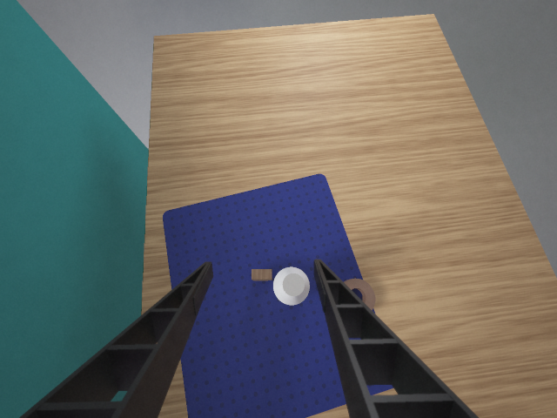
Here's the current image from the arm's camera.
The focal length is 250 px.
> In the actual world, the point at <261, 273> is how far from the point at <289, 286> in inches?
4.6 inches
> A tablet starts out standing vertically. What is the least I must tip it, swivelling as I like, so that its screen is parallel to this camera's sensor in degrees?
71°
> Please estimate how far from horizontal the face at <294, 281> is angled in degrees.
0°
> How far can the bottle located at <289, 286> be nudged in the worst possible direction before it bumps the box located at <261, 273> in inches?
0.2 inches
